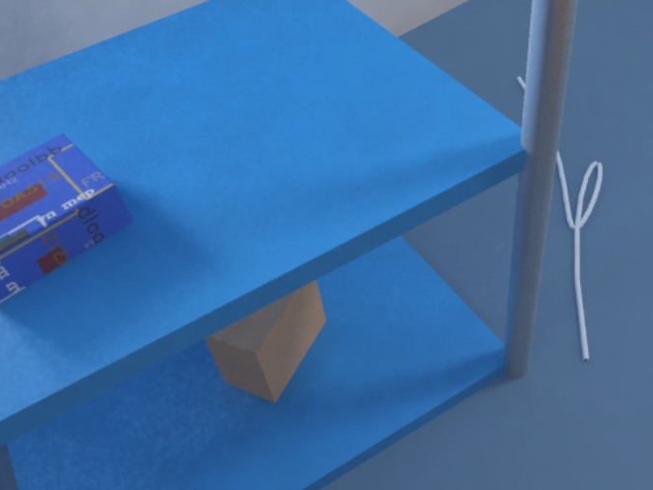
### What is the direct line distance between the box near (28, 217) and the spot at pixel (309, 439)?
approx. 10.9 inches

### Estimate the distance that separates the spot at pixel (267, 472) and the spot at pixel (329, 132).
approx. 10.4 inches

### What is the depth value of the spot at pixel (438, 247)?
approx. 26.5 inches

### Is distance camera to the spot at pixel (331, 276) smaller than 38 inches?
yep

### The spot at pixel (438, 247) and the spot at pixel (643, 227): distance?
approx. 7.7 inches

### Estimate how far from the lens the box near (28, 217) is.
approx. 14.4 inches

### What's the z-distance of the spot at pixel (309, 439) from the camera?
approx. 21.1 inches

